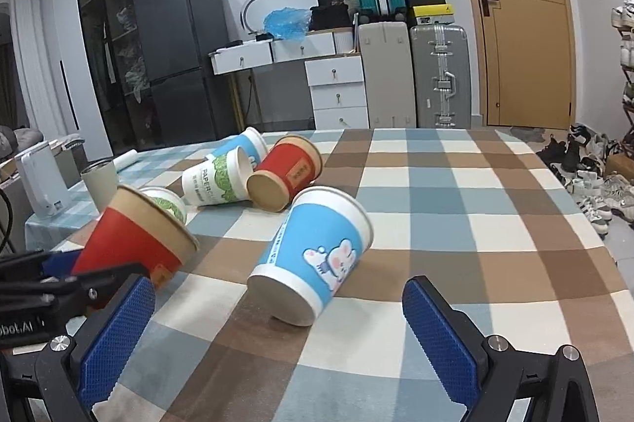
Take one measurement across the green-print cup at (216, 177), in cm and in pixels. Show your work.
Actual size: about 6.1 cm
Opposite edges: (208, 159), (227, 203)
Apparent size = sqrt((227 - 208)^2 + (203 - 159)^2) = 48 px
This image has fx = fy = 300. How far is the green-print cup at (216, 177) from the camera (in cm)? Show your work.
Distance from the camera = focal length * actual size / apparent size = 300 * 6.1 / 48 = 38.1 cm
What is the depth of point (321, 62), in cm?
169.8
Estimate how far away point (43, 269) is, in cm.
16.5
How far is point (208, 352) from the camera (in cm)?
18.9
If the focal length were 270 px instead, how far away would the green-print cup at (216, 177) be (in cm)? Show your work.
Distance from the camera = focal length * actual size / apparent size = 270 * 6.1 / 48 = 34.3 cm
